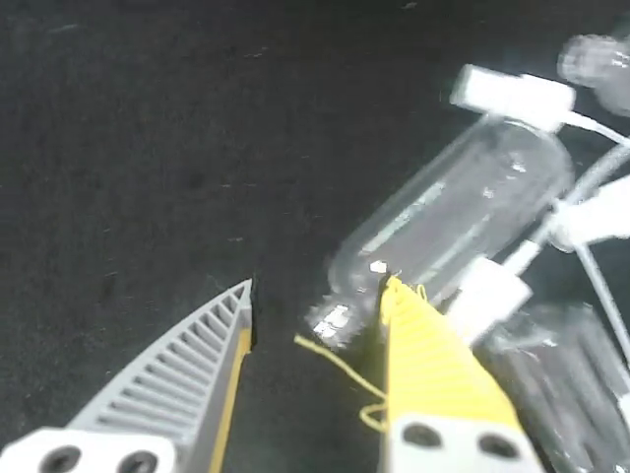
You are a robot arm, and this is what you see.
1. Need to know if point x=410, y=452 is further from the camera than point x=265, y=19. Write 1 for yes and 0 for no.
0
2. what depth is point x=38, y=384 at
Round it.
7 inches
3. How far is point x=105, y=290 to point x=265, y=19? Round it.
5 inches
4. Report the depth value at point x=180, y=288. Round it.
8 inches
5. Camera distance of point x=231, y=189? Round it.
8 inches
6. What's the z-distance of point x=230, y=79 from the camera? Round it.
8 inches
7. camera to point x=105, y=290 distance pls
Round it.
8 inches
